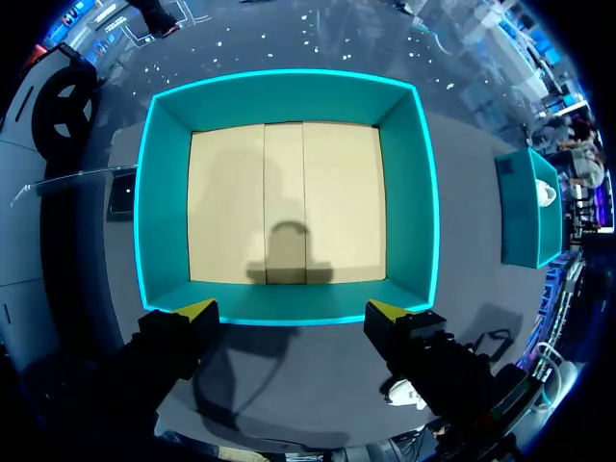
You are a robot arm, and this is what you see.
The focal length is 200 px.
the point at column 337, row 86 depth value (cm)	22.0
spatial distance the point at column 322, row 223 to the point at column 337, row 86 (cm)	21.4
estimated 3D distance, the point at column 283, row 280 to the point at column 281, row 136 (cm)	24.7
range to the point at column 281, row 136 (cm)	32.7
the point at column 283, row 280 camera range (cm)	33.1
